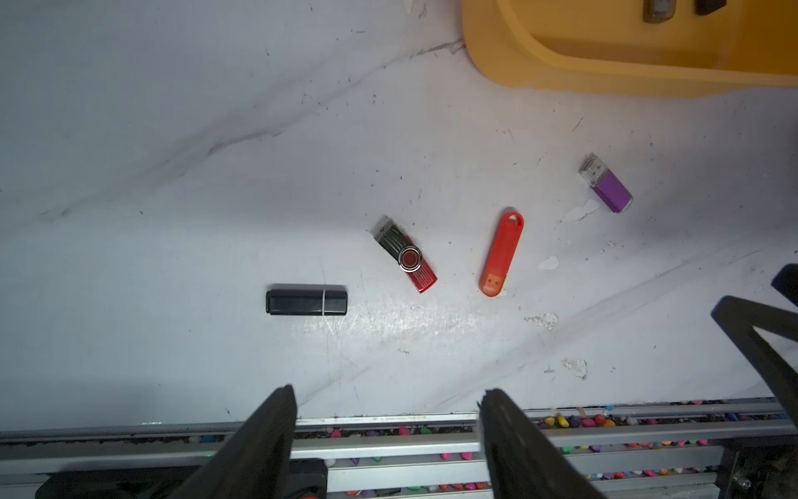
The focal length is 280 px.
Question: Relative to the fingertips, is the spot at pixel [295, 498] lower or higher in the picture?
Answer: Lower.

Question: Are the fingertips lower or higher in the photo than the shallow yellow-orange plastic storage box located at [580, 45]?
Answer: Lower.

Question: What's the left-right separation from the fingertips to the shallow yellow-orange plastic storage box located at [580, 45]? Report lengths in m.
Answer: Right 0.138 m.

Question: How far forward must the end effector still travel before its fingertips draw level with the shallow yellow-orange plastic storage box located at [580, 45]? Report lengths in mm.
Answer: Roughly 185 mm.

